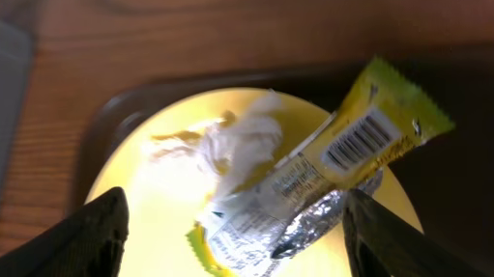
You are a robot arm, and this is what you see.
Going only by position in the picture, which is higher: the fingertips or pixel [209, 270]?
The fingertips are higher in the picture.
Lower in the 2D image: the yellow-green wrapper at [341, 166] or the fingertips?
The fingertips are lower in the 2D image.
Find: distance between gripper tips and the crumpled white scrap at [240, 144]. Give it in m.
roughly 0.071m
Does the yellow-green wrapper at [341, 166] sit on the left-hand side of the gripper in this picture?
Nope
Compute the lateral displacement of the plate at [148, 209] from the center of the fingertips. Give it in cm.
Estimate: 5.2cm to the left.
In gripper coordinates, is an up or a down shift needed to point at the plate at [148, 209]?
Move the gripper down.
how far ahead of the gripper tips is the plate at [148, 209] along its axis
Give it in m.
That'd be 0.076m.
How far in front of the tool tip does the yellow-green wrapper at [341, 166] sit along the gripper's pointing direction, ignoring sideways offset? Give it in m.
0.041m in the pointing direction.
